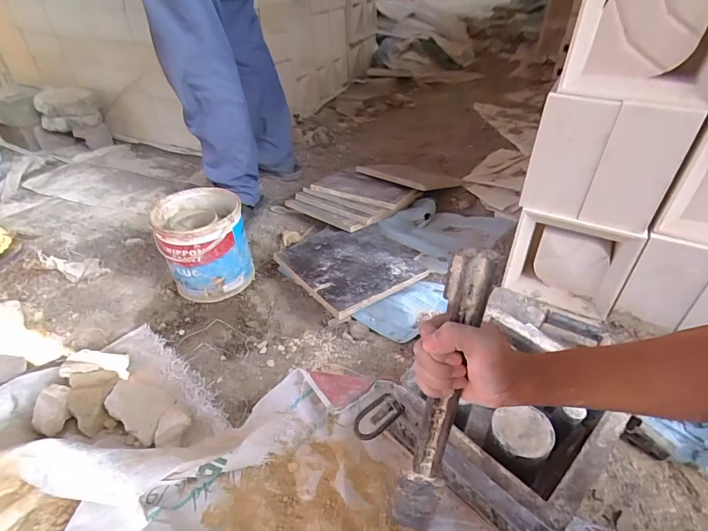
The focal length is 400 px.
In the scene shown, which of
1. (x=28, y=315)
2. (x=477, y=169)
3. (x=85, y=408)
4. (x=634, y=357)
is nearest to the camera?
(x=634, y=357)

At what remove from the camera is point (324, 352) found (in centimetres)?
76.4

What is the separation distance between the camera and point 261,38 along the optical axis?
1011mm

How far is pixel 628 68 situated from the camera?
587 millimetres

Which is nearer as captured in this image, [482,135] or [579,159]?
[579,159]

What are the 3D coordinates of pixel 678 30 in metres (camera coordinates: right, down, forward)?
(0.444, -0.323, 0.545)

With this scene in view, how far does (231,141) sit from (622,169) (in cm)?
82.9

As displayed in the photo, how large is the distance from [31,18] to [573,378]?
1.80m

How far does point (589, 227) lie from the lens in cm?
70.8

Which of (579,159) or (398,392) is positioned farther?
(579,159)

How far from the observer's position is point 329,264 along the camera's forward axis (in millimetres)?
881

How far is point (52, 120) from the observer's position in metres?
1.31

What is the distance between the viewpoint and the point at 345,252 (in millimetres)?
924

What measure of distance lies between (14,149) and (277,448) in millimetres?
1486

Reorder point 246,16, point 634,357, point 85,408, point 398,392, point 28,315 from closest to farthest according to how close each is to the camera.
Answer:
point 634,357 < point 398,392 < point 85,408 < point 28,315 < point 246,16

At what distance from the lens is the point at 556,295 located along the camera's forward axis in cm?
81.9

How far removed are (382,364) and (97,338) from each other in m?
0.56

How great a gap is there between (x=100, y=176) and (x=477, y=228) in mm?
1191

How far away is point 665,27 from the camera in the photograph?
0.55 m

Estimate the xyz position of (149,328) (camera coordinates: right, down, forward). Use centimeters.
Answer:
(-40.9, 12.7, 79.6)

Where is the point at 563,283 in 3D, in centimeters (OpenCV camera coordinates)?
(42.6, 3.7, 80.8)

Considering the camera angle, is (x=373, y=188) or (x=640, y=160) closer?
(x=640, y=160)

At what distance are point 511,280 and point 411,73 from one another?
1.82 meters
